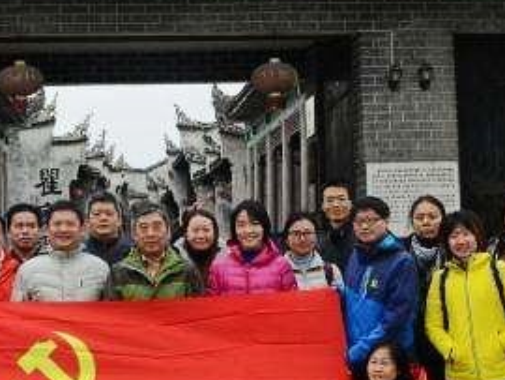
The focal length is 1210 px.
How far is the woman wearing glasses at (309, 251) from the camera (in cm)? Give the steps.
Edges: (294, 213), (321, 288)
True size ≈ 40.3 cm
Size in the image = √((321 − 294)² + (288 − 213)²) = 80 px
Distance from the camera = focal length × true size ÷ size in the image = 1210 × 40.3 ÷ 80 = 609.5 cm
